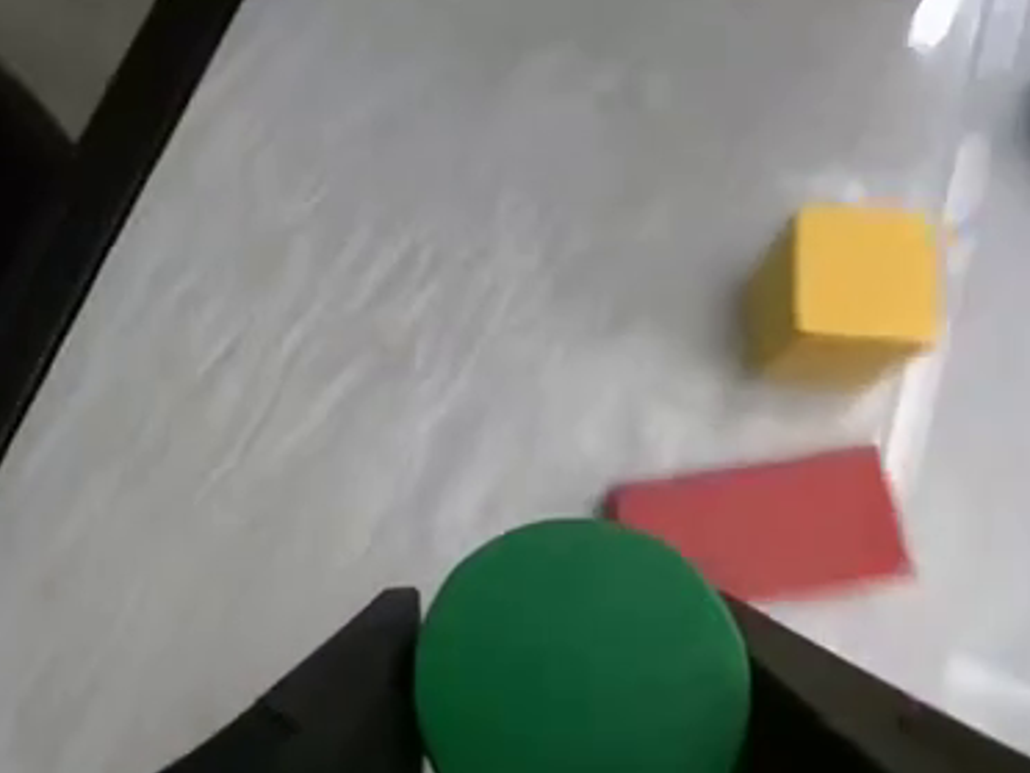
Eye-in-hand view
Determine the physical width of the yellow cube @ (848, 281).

Maybe 4.3 centimeters.

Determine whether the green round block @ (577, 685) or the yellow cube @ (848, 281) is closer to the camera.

The green round block is the nearer one.

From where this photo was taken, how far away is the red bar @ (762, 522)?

About 19.3 centimeters from the camera.

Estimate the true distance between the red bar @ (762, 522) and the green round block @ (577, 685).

Close to 12.9 centimeters.

